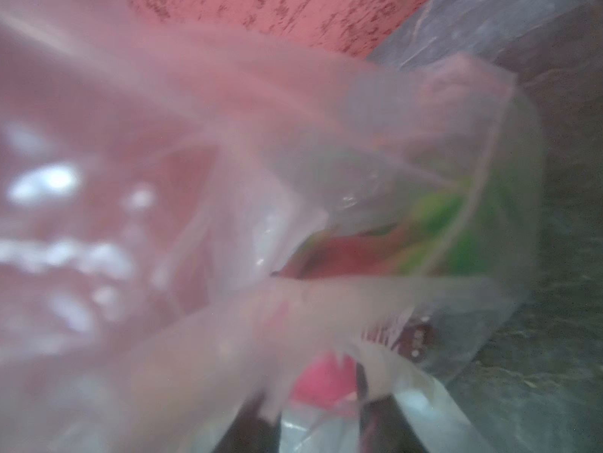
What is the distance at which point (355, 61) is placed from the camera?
0.356 meters

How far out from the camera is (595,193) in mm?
108

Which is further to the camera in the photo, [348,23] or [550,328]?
[348,23]

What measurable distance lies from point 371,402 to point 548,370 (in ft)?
0.322

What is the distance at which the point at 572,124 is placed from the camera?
12.2 centimetres

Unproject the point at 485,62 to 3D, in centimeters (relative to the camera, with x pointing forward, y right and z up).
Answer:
(17.7, 13.8, 11.3)

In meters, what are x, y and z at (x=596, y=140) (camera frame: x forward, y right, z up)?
(0.112, 0.144, 0.039)

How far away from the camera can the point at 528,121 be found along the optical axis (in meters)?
0.141

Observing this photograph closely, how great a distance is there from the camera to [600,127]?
4.43 inches

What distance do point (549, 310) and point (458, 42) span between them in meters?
0.207

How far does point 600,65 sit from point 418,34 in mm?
178

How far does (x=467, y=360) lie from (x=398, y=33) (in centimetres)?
32.3

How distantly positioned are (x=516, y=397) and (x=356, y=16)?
38.3cm

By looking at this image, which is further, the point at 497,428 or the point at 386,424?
the point at 497,428

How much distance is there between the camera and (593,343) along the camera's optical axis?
9.7 centimetres

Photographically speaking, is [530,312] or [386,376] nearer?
[386,376]

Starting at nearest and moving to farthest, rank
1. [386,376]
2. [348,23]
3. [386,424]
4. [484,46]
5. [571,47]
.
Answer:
[386,424]
[386,376]
[571,47]
[484,46]
[348,23]

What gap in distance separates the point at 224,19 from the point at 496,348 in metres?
0.469

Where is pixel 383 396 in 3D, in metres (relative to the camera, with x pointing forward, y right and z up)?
(0.071, 0.023, -0.044)

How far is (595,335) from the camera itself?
0.097m

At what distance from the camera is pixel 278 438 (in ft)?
0.300

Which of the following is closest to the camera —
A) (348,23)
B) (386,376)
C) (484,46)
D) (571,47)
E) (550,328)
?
(386,376)

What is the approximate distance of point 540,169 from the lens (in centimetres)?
12.9
